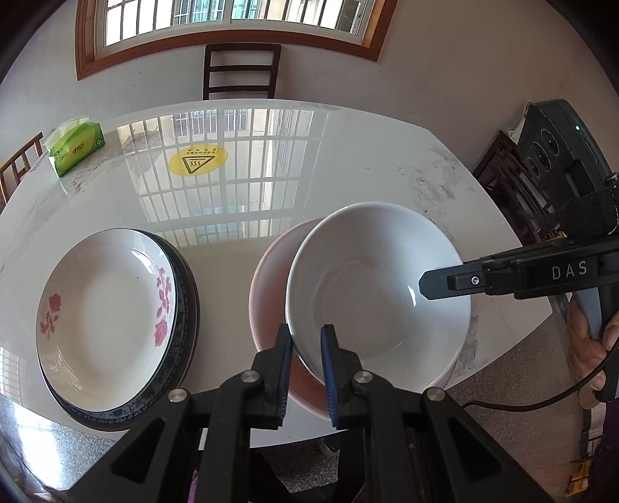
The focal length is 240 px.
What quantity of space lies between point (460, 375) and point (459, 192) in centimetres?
43.2

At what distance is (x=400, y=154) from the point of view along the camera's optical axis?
0.499m

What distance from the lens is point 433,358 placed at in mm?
138

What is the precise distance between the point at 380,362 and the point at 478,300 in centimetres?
26.5

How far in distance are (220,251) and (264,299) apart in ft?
0.453

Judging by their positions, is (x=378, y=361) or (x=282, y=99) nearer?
(x=378, y=361)

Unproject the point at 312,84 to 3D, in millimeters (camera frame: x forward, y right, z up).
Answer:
(1004, 39, 976)

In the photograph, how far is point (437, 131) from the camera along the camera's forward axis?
1370 mm

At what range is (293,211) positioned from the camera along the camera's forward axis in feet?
1.051

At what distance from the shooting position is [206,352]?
0.649 ft

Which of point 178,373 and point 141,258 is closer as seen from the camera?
point 178,373

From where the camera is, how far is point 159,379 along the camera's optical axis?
0.465ft

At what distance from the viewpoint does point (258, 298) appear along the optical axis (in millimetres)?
149

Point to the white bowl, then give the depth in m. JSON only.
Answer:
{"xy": [371, 294], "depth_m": 0.170}

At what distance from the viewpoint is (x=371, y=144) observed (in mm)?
493

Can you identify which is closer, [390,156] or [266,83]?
[390,156]

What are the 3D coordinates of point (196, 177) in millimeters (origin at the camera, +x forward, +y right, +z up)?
(327, -171, 139)
